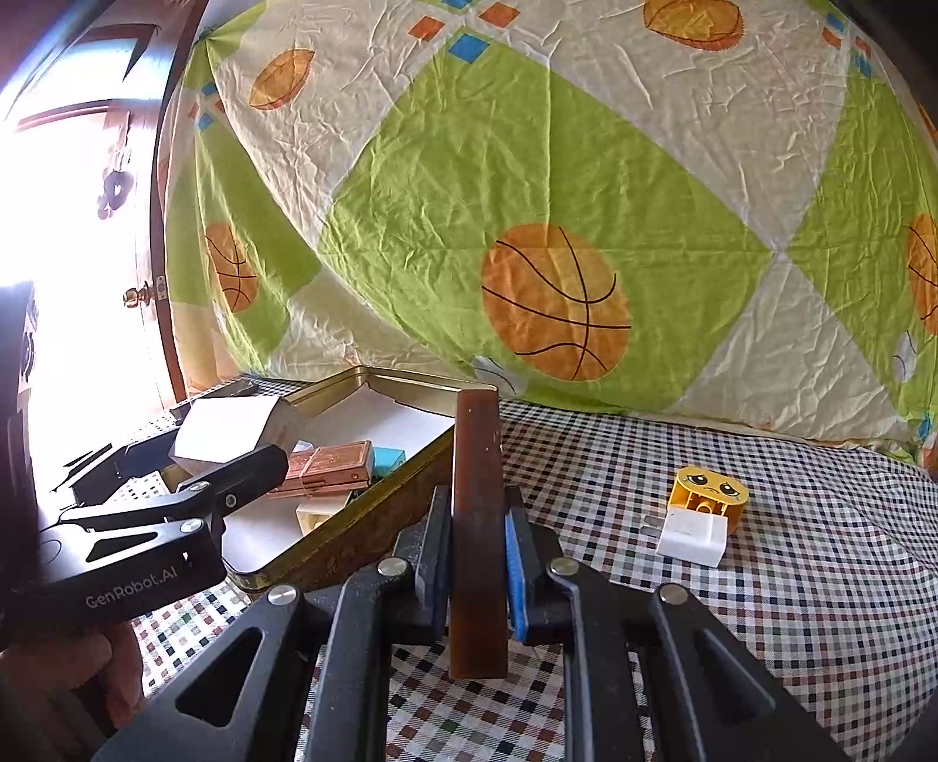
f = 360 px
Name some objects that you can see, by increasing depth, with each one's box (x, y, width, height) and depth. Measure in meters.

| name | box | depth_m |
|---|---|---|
| white power adapter | [642, 508, 86, 59] | 0.190 |
| metal tin box | [228, 366, 264, 230] | 0.199 |
| brown small box | [270, 441, 103, 57] | 0.212 |
| yellow toy block | [668, 466, 81, 68] | 0.222 |
| teal small box | [372, 447, 34, 32] | 0.262 |

